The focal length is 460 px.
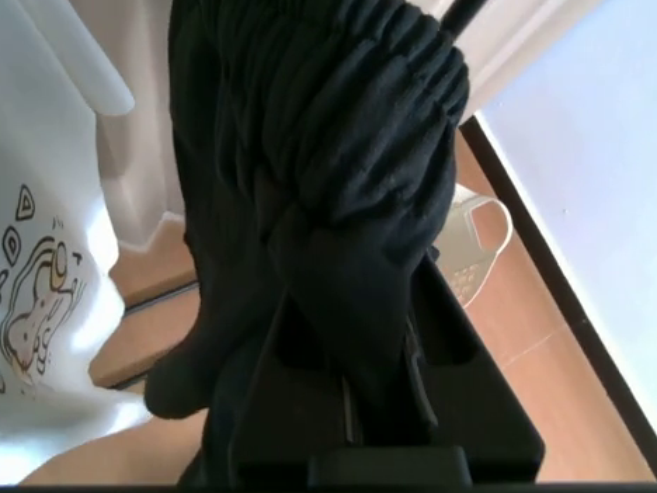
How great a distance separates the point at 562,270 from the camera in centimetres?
154.9

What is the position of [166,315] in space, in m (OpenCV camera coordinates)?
(-0.426, 0.180, 1.195)

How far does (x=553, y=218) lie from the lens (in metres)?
1.504

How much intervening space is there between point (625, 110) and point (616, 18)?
0.225 m

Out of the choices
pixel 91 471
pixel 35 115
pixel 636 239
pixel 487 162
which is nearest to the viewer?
pixel 35 115

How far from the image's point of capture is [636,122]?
117.5 cm

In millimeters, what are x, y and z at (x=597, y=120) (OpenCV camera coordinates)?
(743, -350, 1263)

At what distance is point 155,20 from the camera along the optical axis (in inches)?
23.73

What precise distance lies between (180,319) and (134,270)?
182 millimetres

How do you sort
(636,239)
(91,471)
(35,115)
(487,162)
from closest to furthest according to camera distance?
1. (35,115)
2. (91,471)
3. (636,239)
4. (487,162)

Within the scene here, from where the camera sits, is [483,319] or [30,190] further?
[483,319]

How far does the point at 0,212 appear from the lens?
13.50 inches

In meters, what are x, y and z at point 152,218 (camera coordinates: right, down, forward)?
(-0.457, -0.074, 1.179)

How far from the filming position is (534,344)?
153.8 cm

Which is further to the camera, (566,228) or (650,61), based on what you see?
(566,228)

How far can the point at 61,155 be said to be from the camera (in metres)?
0.451

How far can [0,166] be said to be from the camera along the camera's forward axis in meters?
0.335

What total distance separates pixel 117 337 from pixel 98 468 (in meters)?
0.303

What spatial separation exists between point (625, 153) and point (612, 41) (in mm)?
290

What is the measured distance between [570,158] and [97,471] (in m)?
1.531

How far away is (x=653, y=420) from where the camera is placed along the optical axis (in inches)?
57.10

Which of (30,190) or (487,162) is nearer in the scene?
(30,190)

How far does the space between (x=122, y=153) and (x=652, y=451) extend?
5.804 ft
